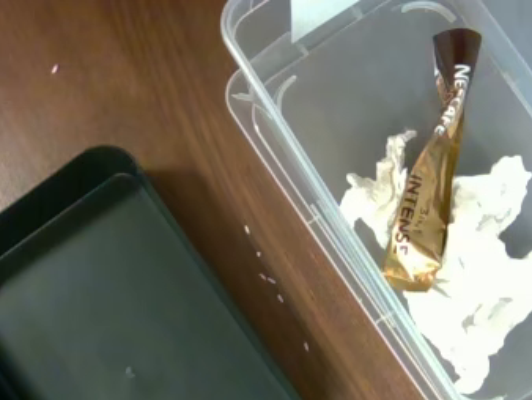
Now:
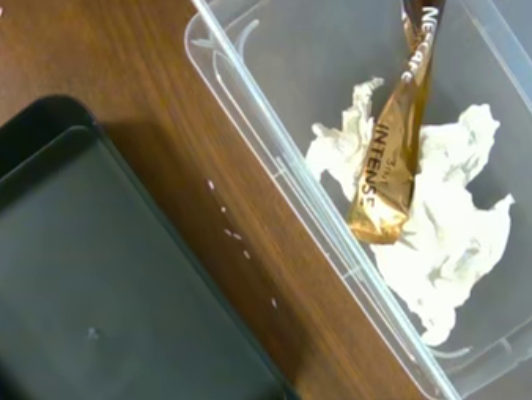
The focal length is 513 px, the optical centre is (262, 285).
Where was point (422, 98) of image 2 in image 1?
[455, 150]
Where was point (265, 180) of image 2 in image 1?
[299, 226]
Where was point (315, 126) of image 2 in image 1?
[349, 176]
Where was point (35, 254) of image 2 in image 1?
[77, 294]
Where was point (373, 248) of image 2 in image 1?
[406, 294]
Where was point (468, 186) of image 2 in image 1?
[501, 235]
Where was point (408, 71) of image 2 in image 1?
[441, 125]
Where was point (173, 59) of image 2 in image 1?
[214, 111]
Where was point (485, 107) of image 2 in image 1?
[517, 159]
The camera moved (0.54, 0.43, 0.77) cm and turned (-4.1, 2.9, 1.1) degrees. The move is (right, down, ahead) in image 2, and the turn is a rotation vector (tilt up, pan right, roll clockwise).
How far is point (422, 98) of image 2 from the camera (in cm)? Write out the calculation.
Same point in image 1: (455, 150)
Lens distortion: small
With the camera's turn undone = (455, 150) rotated by (4.1, -2.9, -1.1) degrees = (427, 109)
Shift in y = 109 - 98 = 11 px
Pixels from centre = 109 - 285 = -176 px
Depth = (focal length × move down - pixels from centre × move ahead) / shift = (513 × 0.43 - (-176) × 0.77) / 11 = (220.59 - (-135.52)) / 11 = 356.11 / 11 = 32.4 cm
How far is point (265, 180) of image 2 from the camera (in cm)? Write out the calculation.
Same point in image 1: (299, 226)
Lens distortion: small
With the camera's turn undone = (299, 226) rotated by (4.1, -2.9, -1.1) degrees = (272, 188)
Shift in y = 188 - 180 = 8 px, too small to triangulate
Estimated depth ≈ 35.8 cm
